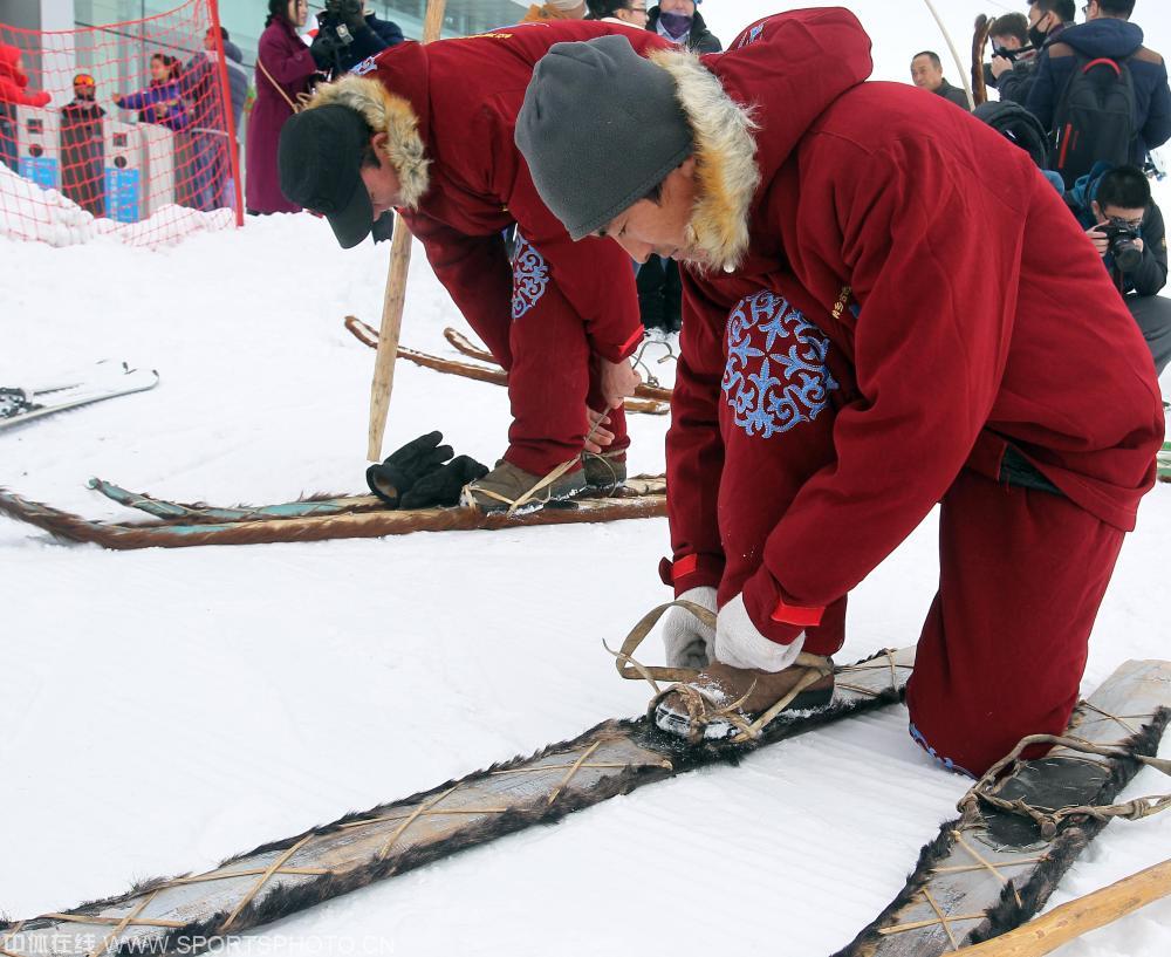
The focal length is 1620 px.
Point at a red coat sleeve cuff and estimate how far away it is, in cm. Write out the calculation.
Location: (778, 609)
Edge pixels: (744, 587), (805, 629)
Apparent size = √((805 − 744)² + (629 − 587)²) = 74 px
Actual size ≈ 11.1 cm
Depth = focal length × actual size ÷ apparent size = 1620 × 11.1 ÷ 74 = 243.0 cm
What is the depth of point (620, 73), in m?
2.304
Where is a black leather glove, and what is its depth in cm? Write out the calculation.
Location: (408, 467)
Edge pixels: (374, 492), (442, 441)
Apparent size = √((442 − 374)² + (492 − 441)²) = 85 px
Actual size ≈ 19.0 cm
Depth = focal length × actual size ÷ apparent size = 1620 × 19.0 ÷ 85 = 362.1 cm
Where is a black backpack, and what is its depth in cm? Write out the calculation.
Location: (1094, 118)
Edge pixels: (1069, 188), (1113, 60)
Apparent size = √((1113 − 1069)² + (188 − 60)²) = 135 px
Actual size ≈ 41.5 cm
Depth = focal length × actual size ÷ apparent size = 1620 × 41.5 ÷ 135 = 498.0 cm
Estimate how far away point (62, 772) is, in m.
2.374
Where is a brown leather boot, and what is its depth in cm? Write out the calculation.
Location: (739, 697)
Edge pixels: (655, 718), (833, 676)
Apparent size = √((833 − 655)² + (718 − 676)²) = 183 px
Actual size ≈ 28.8 cm
Depth = focal length × actual size ÷ apparent size = 1620 × 28.8 ÷ 183 = 255.0 cm
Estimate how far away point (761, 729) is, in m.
2.545
